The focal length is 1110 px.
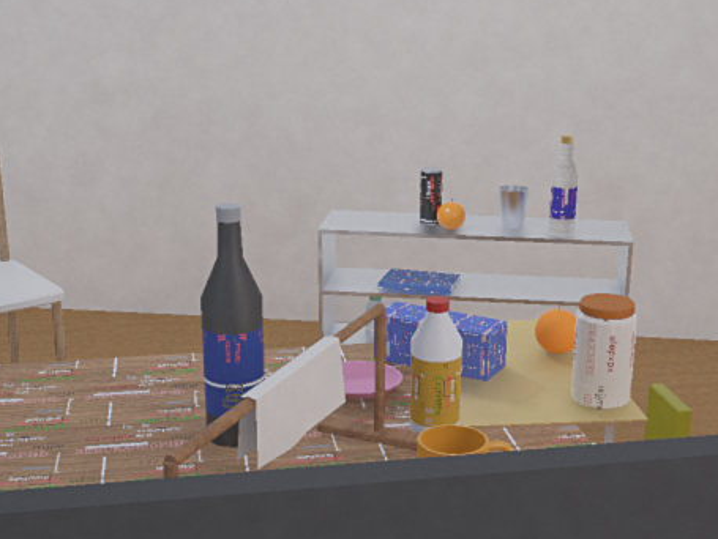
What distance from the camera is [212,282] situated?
134.7 cm

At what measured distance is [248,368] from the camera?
1.36 m

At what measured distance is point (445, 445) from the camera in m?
1.27

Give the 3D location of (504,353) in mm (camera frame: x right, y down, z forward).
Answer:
(215, 125, 1630)

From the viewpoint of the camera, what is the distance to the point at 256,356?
1.37m

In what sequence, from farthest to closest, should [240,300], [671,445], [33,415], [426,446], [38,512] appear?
1. [33,415]
2. [240,300]
3. [426,446]
4. [671,445]
5. [38,512]

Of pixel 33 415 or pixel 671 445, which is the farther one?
pixel 33 415

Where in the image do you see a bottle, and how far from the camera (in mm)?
(436, 369), 1378 mm

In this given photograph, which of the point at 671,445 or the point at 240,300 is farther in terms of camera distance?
the point at 240,300

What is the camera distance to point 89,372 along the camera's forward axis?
1.63 metres

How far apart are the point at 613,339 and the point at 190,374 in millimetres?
609

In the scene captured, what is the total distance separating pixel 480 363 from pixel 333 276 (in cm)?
120.4

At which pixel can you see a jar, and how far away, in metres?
(603, 350), 1.459 metres

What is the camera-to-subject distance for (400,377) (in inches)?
60.98

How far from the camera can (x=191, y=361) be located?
5.474 ft

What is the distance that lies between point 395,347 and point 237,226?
407 mm

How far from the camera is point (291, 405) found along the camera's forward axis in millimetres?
1139

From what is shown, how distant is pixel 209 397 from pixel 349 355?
35.5cm

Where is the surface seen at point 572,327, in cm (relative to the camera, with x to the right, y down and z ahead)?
(32.2, 8.7, 166.4)
